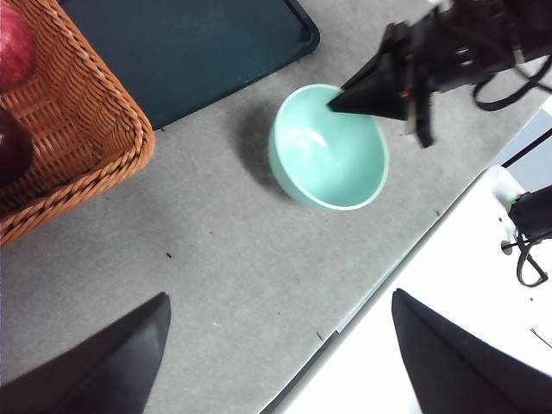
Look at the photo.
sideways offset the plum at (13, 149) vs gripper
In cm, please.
left 18.5
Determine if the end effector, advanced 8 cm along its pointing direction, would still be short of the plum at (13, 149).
yes
